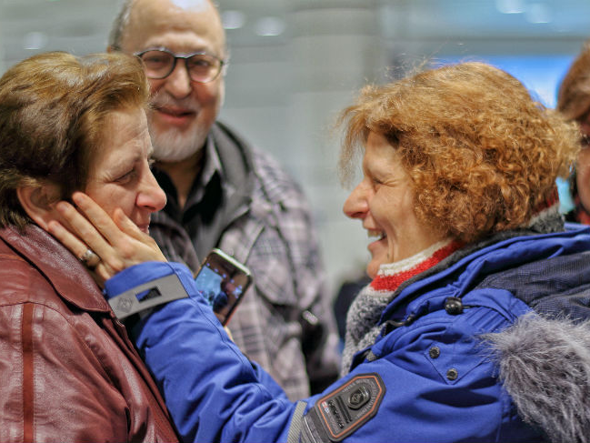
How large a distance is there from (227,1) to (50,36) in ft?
5.68

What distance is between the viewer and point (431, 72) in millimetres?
1644

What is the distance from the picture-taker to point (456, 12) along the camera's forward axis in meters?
6.14

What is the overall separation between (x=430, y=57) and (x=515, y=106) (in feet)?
1.04

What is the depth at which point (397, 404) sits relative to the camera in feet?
4.48

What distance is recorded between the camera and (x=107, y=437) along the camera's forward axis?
125 centimetres

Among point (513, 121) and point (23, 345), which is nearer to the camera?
point (23, 345)

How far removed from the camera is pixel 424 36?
555 cm

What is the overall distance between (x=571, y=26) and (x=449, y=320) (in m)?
5.73

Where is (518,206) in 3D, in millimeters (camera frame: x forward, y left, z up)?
(1478, -477, 33)

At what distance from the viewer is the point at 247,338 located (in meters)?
2.06

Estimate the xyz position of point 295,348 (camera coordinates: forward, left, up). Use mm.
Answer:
(2252, -3, -411)

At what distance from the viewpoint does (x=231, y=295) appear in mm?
1787

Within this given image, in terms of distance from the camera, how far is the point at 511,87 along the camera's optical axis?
155cm

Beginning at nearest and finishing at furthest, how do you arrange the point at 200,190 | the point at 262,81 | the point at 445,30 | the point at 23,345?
the point at 23,345 → the point at 200,190 → the point at 445,30 → the point at 262,81

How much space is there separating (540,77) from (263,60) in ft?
9.21

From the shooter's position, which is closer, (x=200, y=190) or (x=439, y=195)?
(x=439, y=195)

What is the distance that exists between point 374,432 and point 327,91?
4.23 meters

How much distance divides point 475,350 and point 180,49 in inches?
46.3

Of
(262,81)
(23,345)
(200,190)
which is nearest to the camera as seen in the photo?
(23,345)

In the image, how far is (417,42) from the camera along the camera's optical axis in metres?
5.52

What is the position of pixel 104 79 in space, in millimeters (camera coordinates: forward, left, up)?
(1407, 383, 285)
